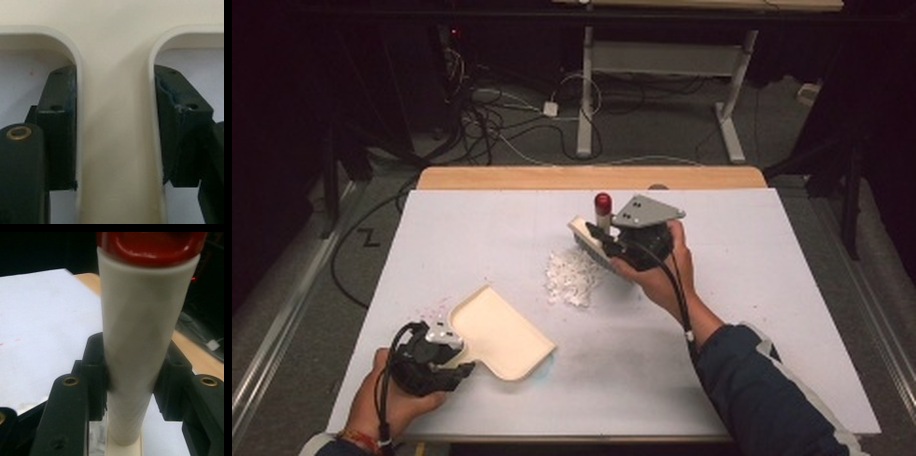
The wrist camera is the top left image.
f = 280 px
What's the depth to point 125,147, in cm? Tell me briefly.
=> Somewhere near 10.2 cm.
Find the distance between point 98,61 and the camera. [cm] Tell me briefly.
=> About 10.9 cm from the camera.
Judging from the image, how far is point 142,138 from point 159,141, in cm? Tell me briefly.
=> Best guess: 1.2 cm.
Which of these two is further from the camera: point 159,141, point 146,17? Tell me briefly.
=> Looks like point 146,17.
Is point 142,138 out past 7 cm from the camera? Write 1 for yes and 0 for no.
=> 1
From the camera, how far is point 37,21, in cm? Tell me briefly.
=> Somewhere near 11.1 cm.
